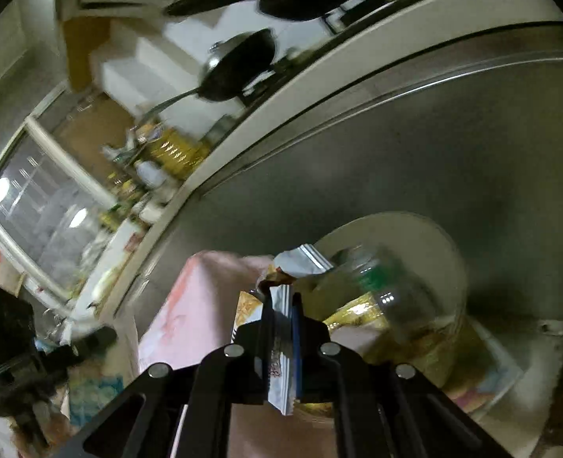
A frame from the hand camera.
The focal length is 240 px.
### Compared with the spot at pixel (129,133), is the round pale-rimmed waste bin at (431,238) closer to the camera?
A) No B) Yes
B) Yes

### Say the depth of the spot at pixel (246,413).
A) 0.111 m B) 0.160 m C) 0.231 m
B) 0.160 m

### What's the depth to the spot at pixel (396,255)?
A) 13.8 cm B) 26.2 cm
B) 26.2 cm

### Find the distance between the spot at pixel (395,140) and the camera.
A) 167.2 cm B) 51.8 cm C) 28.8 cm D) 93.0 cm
C) 28.8 cm

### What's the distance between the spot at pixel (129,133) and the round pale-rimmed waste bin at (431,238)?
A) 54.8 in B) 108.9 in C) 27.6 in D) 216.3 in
A) 54.8 in

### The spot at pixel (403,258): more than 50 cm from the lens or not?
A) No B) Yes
A) No

